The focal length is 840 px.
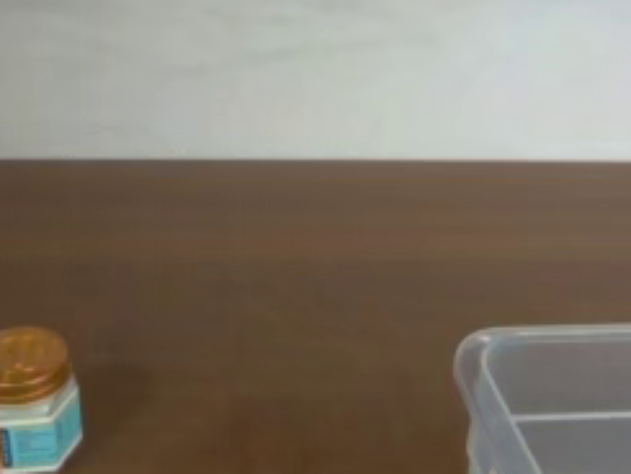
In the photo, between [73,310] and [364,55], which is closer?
[73,310]

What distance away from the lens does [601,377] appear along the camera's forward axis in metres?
0.294

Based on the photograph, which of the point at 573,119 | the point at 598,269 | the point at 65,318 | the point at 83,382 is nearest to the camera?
the point at 83,382

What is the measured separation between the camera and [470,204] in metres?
0.591

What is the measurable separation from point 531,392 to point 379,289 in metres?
0.197

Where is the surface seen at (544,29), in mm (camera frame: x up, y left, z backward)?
(146, -159, -620)

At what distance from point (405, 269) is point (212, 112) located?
0.658 ft

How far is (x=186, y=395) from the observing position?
388mm

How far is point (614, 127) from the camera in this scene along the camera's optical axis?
66.2cm

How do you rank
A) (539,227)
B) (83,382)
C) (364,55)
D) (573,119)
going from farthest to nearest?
(573,119), (364,55), (539,227), (83,382)

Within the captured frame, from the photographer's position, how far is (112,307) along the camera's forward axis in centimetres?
44.6

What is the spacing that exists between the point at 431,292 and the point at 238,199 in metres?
0.158

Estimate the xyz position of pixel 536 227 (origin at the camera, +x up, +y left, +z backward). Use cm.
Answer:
(0.5, -14.1, -57.0)

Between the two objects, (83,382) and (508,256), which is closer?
(83,382)

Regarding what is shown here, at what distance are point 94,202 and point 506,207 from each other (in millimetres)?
281

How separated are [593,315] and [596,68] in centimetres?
23.4

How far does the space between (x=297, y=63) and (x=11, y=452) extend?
1.217ft

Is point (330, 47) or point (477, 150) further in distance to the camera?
point (477, 150)

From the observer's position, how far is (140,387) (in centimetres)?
38.8

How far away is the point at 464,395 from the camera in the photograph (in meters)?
0.263

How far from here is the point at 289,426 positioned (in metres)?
0.375

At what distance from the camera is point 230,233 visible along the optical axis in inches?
20.95

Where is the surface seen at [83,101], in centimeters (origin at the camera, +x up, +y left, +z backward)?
(9.9, 17.0, -59.7)
